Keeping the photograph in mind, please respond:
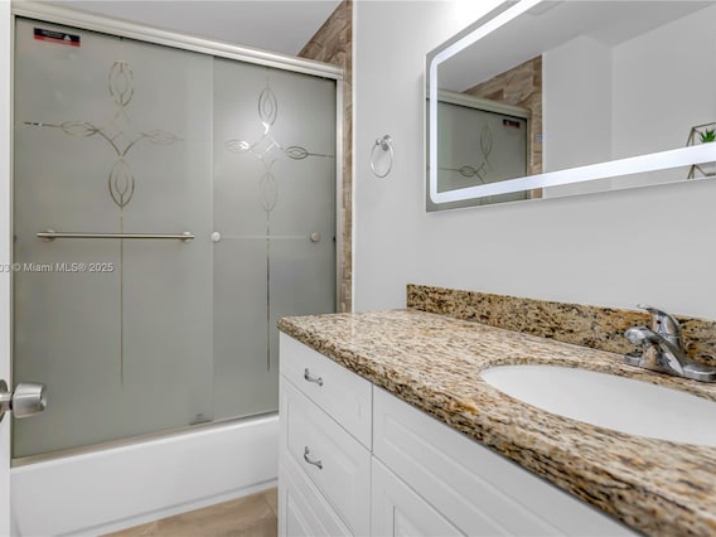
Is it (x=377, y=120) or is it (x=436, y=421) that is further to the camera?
(x=377, y=120)

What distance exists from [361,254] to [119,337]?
1114 mm

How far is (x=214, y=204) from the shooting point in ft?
6.27

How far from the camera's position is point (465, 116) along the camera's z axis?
53.8 inches

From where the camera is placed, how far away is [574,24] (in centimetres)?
101

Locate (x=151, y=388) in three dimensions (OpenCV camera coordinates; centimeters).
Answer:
(-89, 52, 179)

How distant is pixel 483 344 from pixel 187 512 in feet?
5.13

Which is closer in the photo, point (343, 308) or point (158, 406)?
point (158, 406)

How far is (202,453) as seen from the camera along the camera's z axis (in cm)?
182

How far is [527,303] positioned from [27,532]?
1.93 m

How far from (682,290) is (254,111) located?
1802 millimetres

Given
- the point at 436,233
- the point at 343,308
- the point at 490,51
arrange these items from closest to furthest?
the point at 490,51
the point at 436,233
the point at 343,308

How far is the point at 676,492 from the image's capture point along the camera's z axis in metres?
0.37

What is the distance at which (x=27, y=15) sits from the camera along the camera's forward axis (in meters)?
1.56

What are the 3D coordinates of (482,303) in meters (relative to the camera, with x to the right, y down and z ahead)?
(0.38, 0.10, 1.27)

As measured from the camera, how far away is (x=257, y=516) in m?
1.76

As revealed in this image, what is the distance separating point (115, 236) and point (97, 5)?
4.29 ft

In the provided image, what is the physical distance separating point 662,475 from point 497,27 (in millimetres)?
1211

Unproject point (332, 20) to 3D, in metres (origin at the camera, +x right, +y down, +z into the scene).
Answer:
(-0.14, -1.35, 2.28)

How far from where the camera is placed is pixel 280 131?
6.72ft

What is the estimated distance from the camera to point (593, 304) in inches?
38.4

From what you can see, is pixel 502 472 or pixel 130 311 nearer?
pixel 502 472

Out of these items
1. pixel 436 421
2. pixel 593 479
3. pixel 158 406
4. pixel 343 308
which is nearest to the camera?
pixel 593 479
